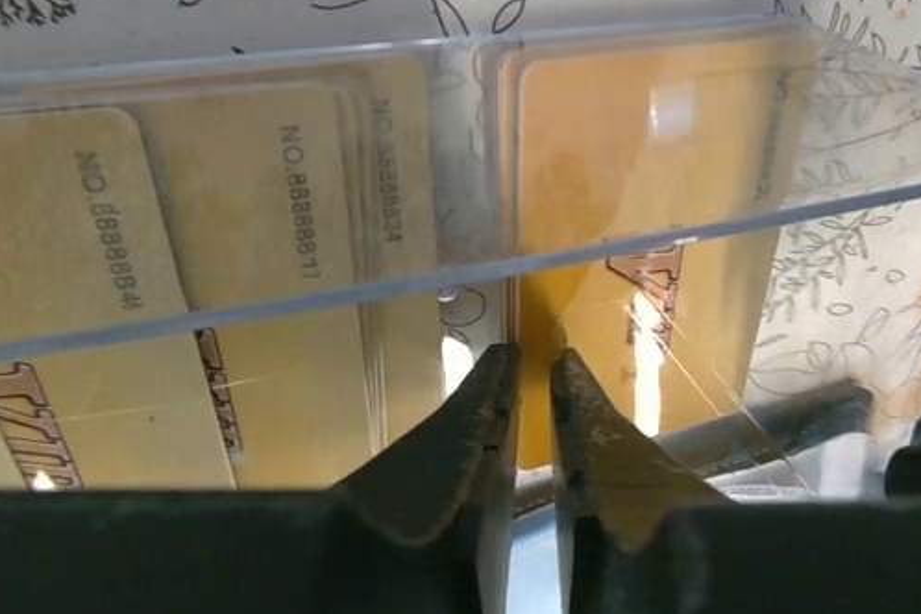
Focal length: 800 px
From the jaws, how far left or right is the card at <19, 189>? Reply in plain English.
The off-center distance of the card at <19, 189> from the gripper centerline is 2.7 in to the left.

